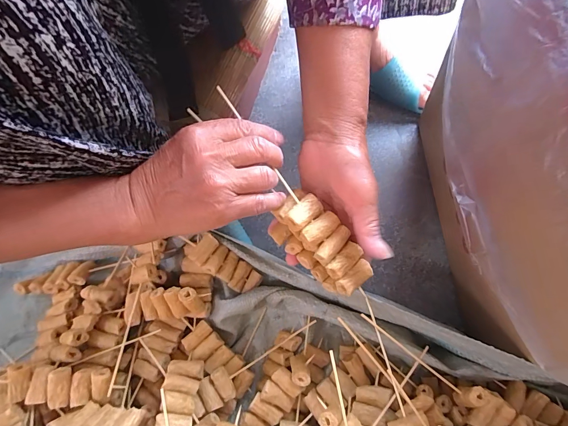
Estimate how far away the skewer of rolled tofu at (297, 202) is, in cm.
32.0
